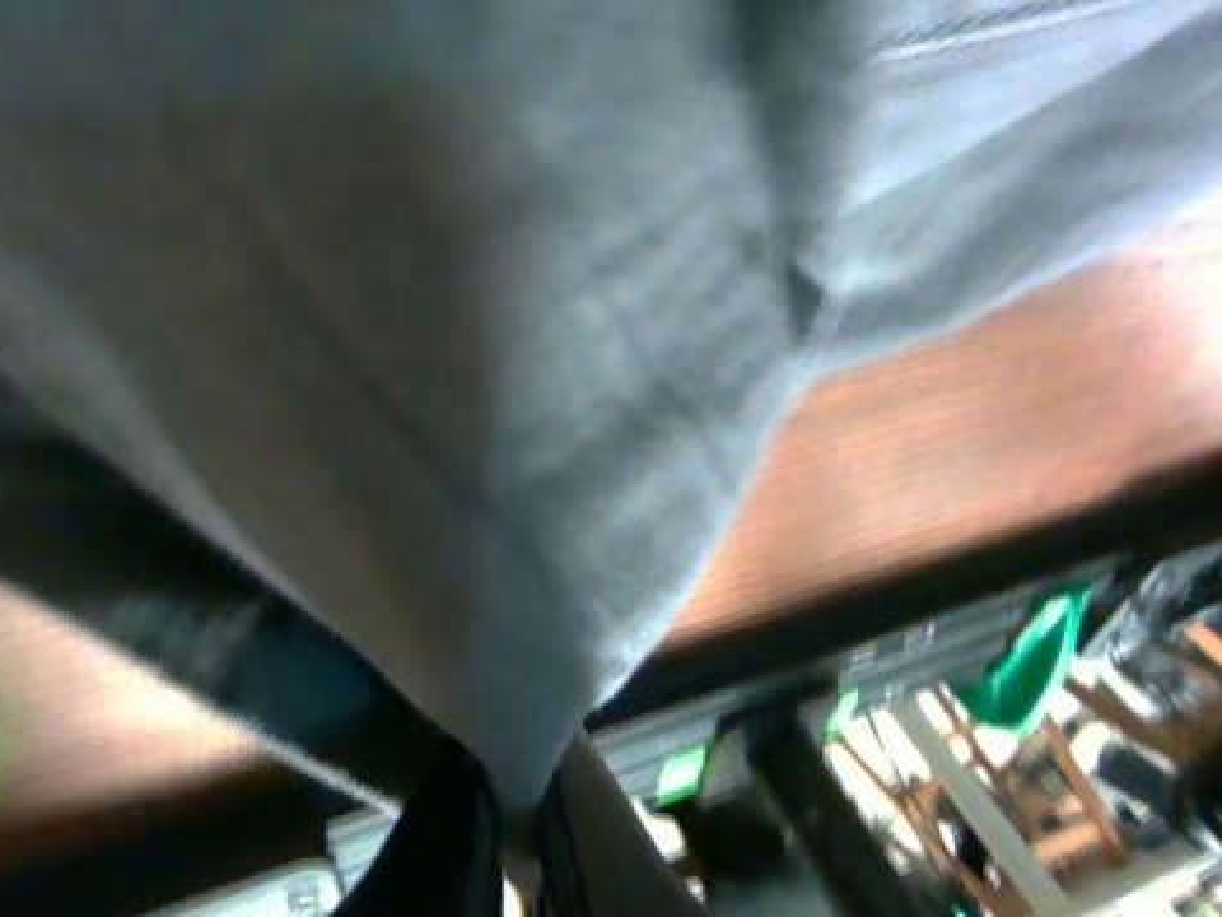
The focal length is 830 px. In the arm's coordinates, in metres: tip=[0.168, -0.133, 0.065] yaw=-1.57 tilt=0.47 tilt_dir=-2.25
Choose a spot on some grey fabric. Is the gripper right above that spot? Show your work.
Grey fabric: at (423, 266)
Spot straight below the gripper: (356, 377)
Gap right in the picture ≈ 0.015 m
Gap up in the picture ≈ 0.015 m
Picture right, in the arm's axes = (cos(yaw), sin(yaw)) = (cos(-1.57), sin(-1.57)) = (0.001, -1.000)
Picture up, in the arm's axes = (-sin(yaw), cos(yaw)) = (1.000, 0.001)
Move = gap right × picture right + gap up × picture up = 0.015 × (0.001, -1.000) + 0.015 × (1.000, 0.001) = (0.015, -0.015) m
New position = tip + move = (0.168, -0.133) + (0.015, -0.015) = (0.183, -0.148) m
Length of the move = √(0.015² + (-0.015)²) = 0.021 m
Lined up (within 0.02 m)? 0.021 ≥ 0.02, so no
